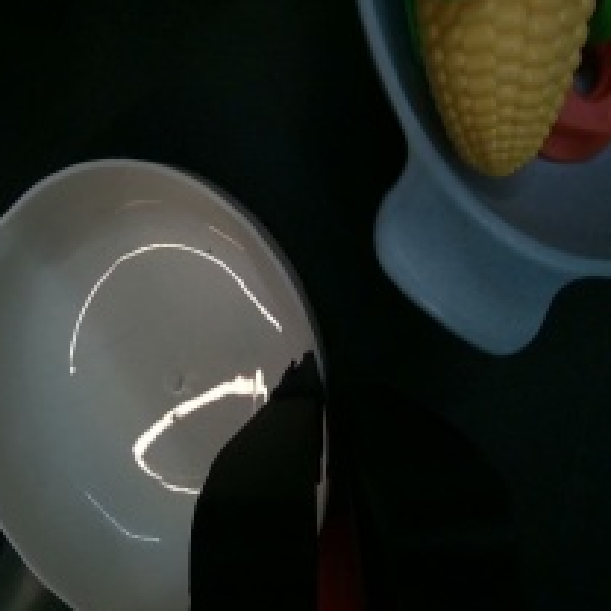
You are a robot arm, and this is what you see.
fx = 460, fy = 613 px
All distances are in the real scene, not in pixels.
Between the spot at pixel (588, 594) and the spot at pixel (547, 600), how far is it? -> 1.2 cm
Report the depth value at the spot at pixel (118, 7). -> 13.3 cm
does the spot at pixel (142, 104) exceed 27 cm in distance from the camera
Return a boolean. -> False
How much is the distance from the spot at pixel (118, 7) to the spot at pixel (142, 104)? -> 2.1 cm
